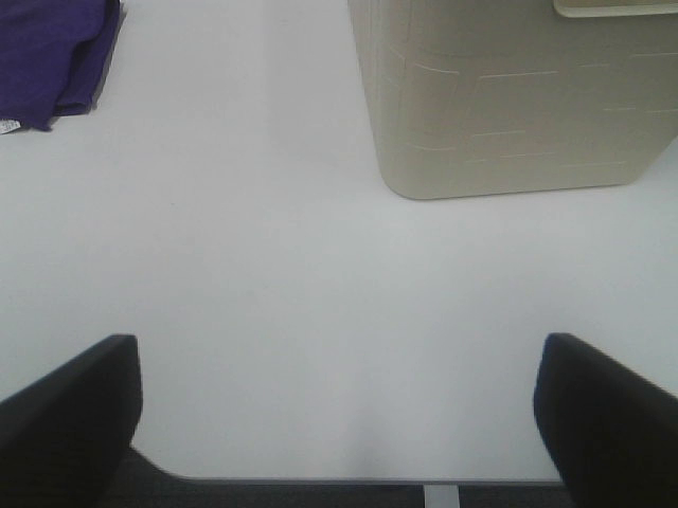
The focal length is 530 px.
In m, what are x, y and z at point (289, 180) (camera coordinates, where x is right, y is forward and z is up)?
(-0.040, 0.427, 0.045)

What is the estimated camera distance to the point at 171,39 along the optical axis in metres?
0.53

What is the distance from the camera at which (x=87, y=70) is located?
48.3cm

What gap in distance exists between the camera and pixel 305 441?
315mm

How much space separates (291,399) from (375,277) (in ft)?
0.34

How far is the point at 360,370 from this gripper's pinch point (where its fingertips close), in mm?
225

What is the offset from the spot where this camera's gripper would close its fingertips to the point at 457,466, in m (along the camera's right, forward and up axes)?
(0.067, 0.186, -0.101)

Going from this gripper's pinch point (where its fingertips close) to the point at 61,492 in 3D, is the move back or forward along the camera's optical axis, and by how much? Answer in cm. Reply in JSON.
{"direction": "back", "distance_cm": 3.3}

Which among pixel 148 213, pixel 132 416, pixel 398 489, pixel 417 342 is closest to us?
pixel 132 416

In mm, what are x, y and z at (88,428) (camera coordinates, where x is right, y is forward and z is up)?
(-45, 95, -34)

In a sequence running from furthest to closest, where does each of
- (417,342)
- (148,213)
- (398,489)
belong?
(148,213) > (417,342) > (398,489)

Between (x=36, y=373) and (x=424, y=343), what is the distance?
24.8 cm

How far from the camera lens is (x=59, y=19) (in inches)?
20.06

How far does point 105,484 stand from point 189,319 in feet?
0.86

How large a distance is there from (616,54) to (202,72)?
353mm

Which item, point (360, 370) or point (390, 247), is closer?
point (360, 370)

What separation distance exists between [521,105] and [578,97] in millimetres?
34

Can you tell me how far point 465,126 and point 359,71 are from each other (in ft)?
0.64

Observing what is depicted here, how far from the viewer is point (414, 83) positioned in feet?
1.00

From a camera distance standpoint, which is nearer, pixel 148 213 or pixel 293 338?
pixel 293 338

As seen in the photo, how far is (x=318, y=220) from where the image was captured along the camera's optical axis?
0.40 m

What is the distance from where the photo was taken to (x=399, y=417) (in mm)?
322

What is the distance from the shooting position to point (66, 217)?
0.41 metres

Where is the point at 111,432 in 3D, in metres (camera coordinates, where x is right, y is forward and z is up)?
(-0.044, 0.104, -0.038)

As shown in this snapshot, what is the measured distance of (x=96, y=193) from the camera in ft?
1.38

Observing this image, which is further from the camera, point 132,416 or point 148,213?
point 148,213

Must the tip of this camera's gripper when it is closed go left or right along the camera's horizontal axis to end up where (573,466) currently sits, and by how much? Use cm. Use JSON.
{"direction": "right", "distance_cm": 4.7}
